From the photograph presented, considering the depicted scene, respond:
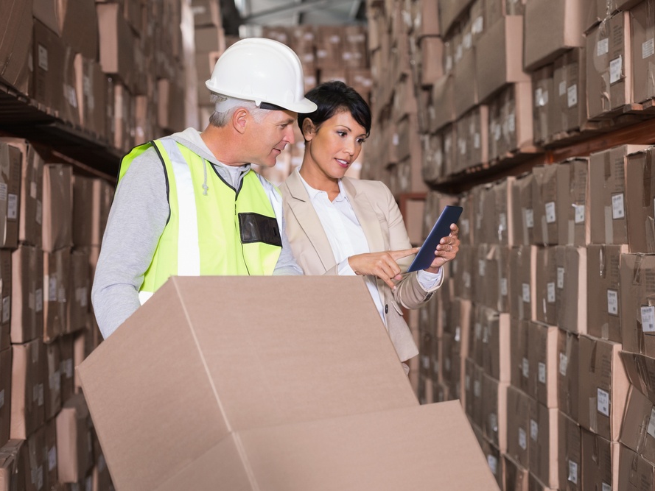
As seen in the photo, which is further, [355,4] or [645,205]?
[355,4]

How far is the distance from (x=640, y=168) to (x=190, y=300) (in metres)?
1.65

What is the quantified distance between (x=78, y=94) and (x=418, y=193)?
2.76m

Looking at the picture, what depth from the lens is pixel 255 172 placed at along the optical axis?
2.04m

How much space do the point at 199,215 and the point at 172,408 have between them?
0.55 m

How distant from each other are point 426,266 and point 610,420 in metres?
0.86

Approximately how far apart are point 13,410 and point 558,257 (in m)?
2.14

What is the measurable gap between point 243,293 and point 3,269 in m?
1.67

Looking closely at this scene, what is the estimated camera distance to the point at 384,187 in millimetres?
2667

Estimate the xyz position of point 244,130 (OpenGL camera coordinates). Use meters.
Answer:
(-0.20, 0.28, -1.82)

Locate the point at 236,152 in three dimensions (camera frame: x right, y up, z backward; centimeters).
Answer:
(-22, 23, -183)

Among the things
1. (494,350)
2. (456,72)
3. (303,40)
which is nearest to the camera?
(494,350)

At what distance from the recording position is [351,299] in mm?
1483

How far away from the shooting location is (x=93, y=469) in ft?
12.6

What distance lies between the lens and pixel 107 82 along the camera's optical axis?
4.04 m

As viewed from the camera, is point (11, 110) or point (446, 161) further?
point (446, 161)

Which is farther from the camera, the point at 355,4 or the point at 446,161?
the point at 355,4

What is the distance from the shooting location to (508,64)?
340cm

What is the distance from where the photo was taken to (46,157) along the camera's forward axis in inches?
154

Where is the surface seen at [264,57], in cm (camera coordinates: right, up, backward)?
(-15, 44, -179)

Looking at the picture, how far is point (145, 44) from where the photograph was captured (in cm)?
499

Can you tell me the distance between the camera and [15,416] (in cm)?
278

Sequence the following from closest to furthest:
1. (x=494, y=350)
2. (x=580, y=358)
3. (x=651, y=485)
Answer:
1. (x=651, y=485)
2. (x=580, y=358)
3. (x=494, y=350)
